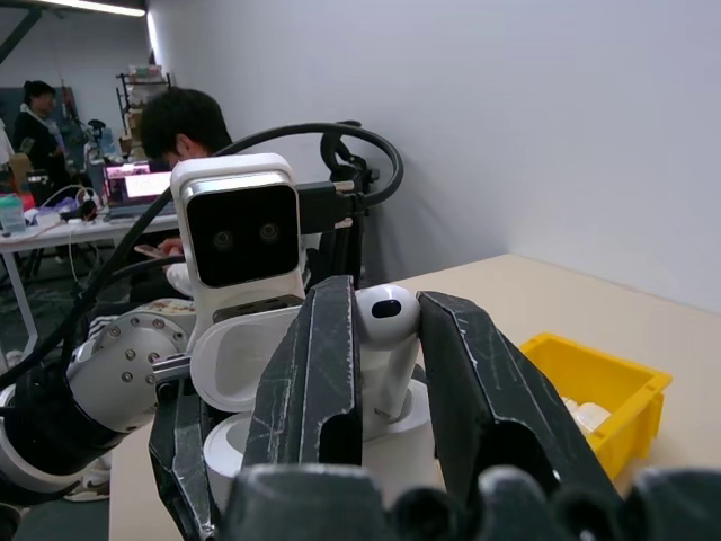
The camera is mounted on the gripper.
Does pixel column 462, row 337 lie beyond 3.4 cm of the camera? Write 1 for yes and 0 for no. 1
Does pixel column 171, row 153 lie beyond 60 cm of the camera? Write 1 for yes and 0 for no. 1
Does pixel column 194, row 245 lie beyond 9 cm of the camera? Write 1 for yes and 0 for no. 1
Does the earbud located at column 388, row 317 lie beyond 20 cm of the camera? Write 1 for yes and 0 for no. 0
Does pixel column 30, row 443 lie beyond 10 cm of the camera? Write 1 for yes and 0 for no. 1
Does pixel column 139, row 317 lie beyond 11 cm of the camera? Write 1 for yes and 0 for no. 1
